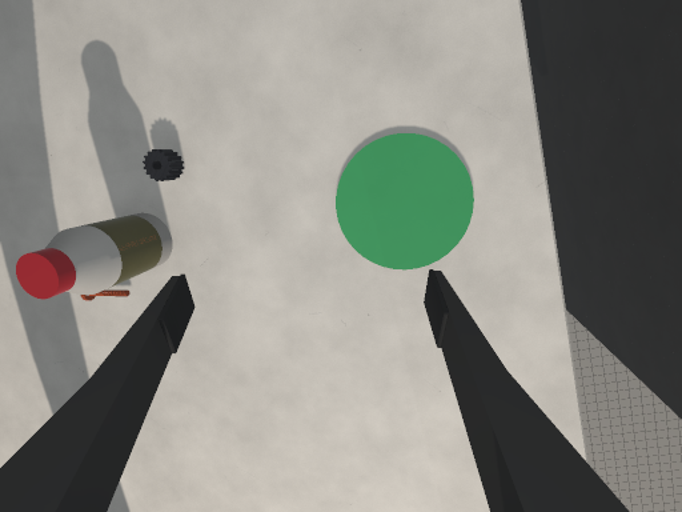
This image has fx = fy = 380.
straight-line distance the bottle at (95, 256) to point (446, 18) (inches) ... 11.3
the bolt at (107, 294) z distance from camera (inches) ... 13.6
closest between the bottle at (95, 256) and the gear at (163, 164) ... bottle
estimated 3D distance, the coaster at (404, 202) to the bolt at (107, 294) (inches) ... 10.9
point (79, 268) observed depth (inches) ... 9.7
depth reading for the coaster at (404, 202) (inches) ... 11.3
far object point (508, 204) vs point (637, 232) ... point (637, 232)
